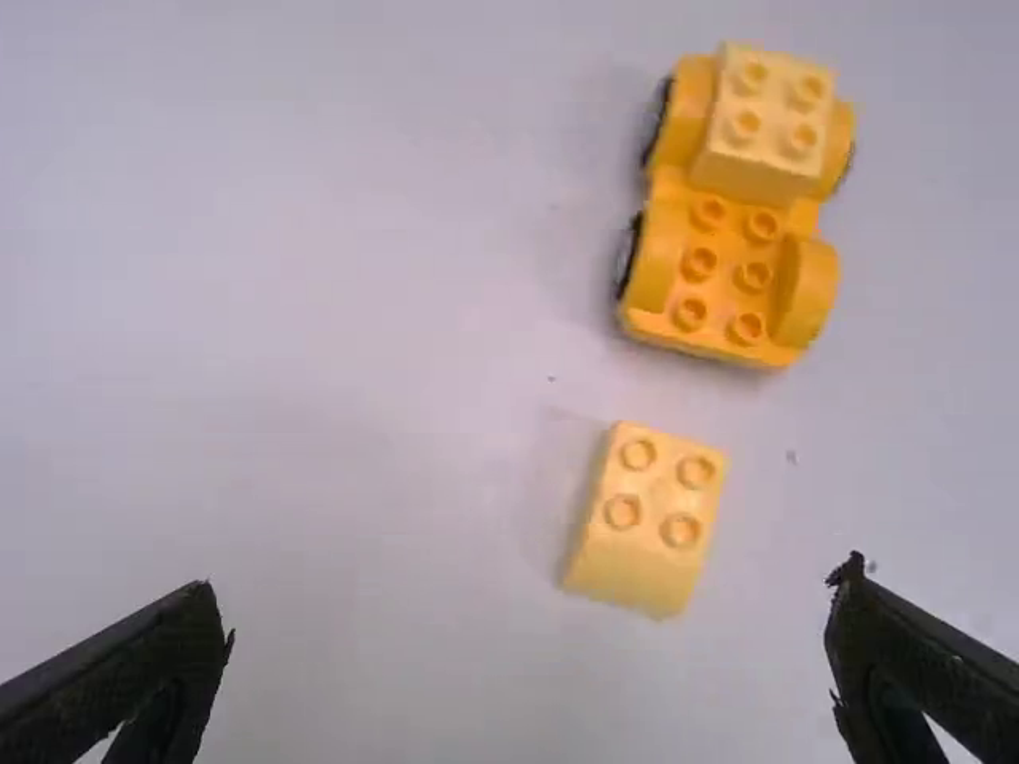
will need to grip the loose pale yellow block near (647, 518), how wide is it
3.4 centimeters
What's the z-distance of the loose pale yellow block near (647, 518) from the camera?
16.4 centimeters
